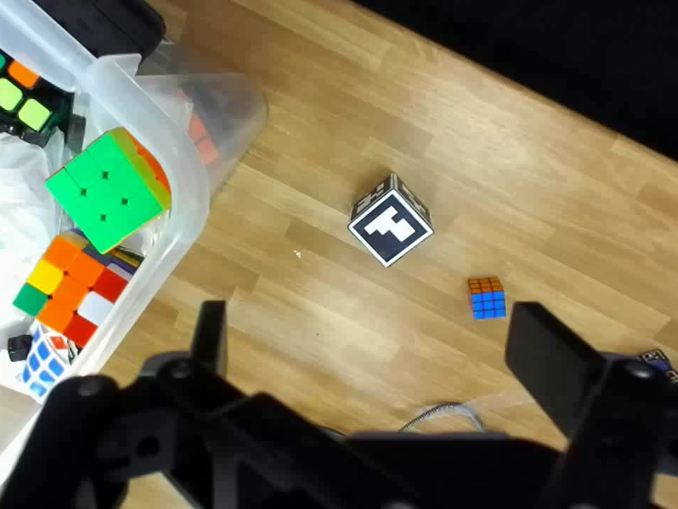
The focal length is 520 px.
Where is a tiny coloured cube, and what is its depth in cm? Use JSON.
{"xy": [108, 186], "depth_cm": 31.0}
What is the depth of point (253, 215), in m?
0.557
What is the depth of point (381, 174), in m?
0.510
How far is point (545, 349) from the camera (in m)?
0.138
